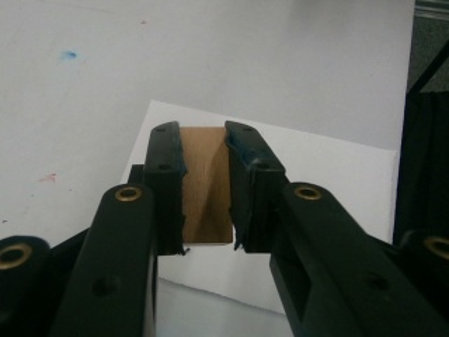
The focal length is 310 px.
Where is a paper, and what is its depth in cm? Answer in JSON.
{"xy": [351, 167], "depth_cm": 17.2}
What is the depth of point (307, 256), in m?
0.063
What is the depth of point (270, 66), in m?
0.201
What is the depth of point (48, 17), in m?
0.238
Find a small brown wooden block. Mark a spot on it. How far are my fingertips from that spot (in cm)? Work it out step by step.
Where the fingertips would meet: pixel (198, 155), depth ≈ 10.8 cm
Small brown wooden block: pixel (206, 187), depth ≈ 10.4 cm
Forward = object depth − fingertip depth = 10.4 − 10.8 = -0.4 cm
Right of the fingertips ≈ 0.3 cm
Down from the fingertips ≈ 1.1 cm
Distance = √(forward² + right² + down²) = √((-0.4)² + 0.3² + 1.1²) = 1.2 cm
